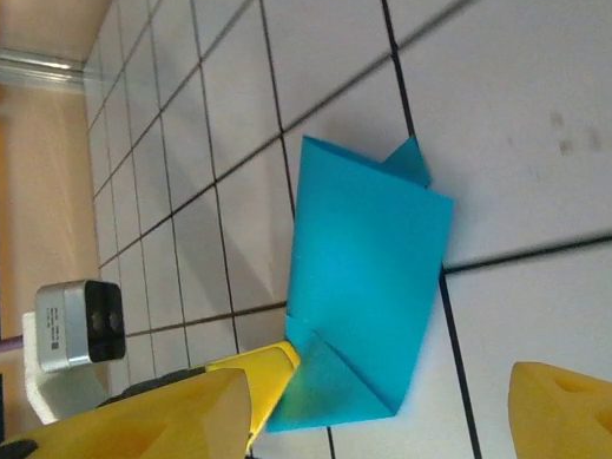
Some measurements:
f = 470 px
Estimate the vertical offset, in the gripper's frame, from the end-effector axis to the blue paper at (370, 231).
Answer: down: 0.026 metres
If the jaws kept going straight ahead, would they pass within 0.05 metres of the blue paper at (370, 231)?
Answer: yes
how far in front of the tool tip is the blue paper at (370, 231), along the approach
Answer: 0.116 metres
